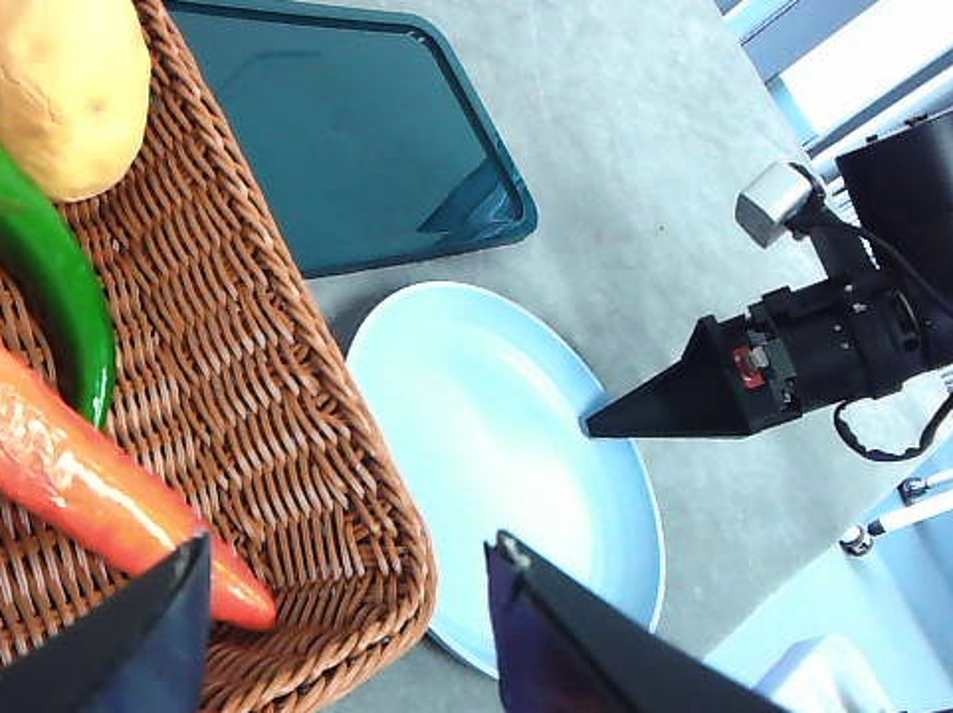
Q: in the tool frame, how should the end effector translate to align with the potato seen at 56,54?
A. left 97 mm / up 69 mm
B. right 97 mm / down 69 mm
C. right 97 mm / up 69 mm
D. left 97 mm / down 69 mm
A
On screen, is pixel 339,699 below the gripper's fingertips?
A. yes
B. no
A
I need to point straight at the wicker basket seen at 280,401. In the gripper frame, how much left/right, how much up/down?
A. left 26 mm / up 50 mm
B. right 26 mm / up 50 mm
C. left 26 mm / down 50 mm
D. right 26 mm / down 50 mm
C
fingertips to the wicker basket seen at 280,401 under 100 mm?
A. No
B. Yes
A
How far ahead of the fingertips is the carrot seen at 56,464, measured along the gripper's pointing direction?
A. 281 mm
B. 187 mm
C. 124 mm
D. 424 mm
C
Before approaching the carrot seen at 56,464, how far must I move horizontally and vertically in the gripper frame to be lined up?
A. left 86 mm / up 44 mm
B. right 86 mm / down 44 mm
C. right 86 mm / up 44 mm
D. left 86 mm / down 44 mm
D
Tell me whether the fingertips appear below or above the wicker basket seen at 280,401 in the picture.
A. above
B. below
B
